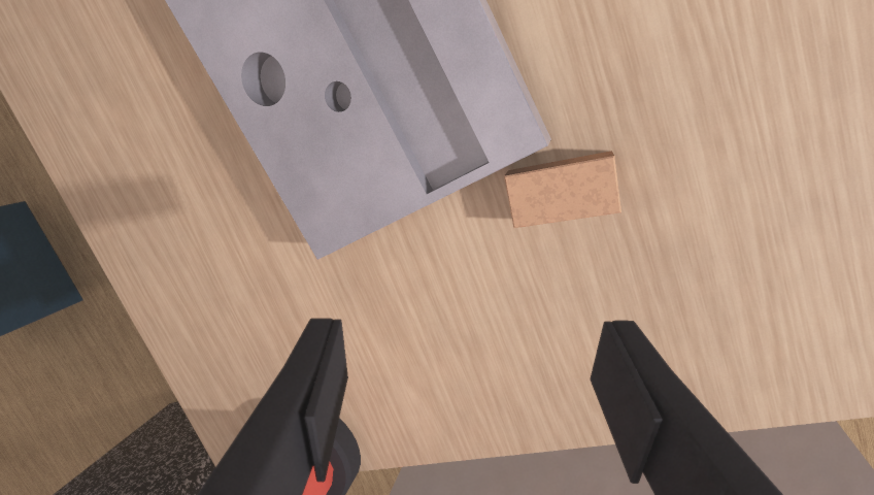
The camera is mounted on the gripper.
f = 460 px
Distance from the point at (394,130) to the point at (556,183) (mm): 88
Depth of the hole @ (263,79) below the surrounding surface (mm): 17
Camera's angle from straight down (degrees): 25
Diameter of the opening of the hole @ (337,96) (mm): 16
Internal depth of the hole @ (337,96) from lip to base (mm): 13
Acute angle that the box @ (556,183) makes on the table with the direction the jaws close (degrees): 14
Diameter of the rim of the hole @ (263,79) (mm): 28
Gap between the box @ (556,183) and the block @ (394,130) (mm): 5
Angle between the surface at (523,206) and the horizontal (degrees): 0
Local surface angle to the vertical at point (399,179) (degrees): 90
